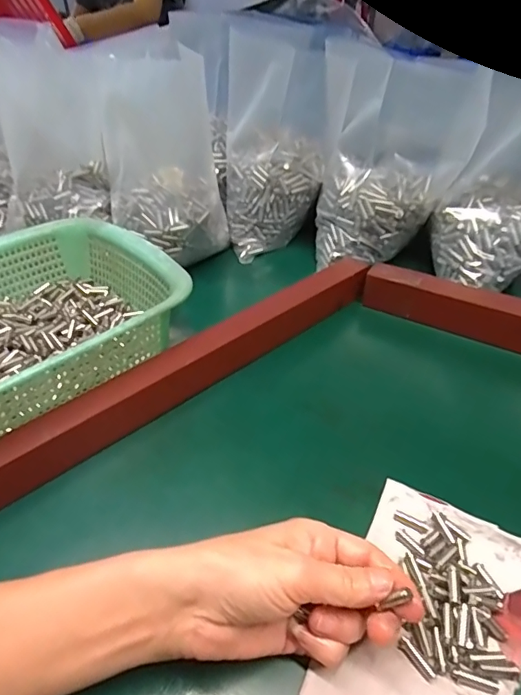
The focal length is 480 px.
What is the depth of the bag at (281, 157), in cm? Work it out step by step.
Edge pixels: (271, 23), (271, 251)
Real size ≈ 25.1 cm
Size in the image = 251 - 23 = 228 px
Depth = focal length · real size / size in the image = 480 · 25.1 / 228 = 52.8 cm
